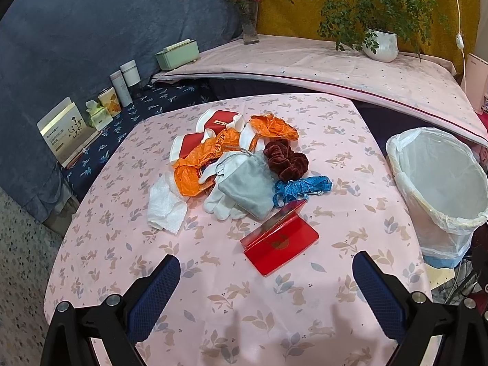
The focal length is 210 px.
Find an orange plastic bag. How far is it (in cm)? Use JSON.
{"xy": [211, 149], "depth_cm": 35.6}
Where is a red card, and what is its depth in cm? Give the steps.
Position in the image: (284, 236)
Edges: (250, 261), (304, 220)
Size in the image = sqrt((304 - 250)**2 + (261 - 220)**2) = 68 px
True size ~ 8.8 cm
Depth = focal length * true size / size in the image = 210 * 8.8 / 68 = 27.2 cm
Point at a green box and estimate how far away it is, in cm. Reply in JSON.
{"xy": [175, 56], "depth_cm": 78.5}
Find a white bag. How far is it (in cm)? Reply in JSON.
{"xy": [442, 184], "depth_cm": 38.8}
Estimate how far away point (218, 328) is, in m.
0.20
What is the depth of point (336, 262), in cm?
23.7
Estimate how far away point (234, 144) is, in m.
0.35
